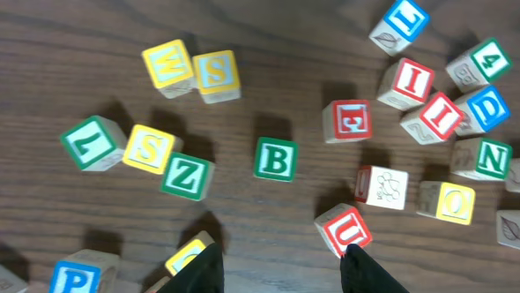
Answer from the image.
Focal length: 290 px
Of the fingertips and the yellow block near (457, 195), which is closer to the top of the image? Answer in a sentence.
The yellow block near (457, 195) is nearer the top of the image than the fingertips.

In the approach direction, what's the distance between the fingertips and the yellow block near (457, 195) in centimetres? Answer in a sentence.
That'd be 12.1 cm.

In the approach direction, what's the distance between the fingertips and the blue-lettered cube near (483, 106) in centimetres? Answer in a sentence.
That'd be 15.9 cm.

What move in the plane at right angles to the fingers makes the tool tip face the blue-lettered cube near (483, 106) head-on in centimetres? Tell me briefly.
Approximately 16.8 cm to the right and 0.8 cm up.

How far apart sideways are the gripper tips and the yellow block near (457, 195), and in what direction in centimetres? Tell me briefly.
Probably 14.2 cm to the right.

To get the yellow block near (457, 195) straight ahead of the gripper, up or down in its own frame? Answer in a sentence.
In the end effector's frame, the vertical direction toward the yellow block near (457, 195) is down.

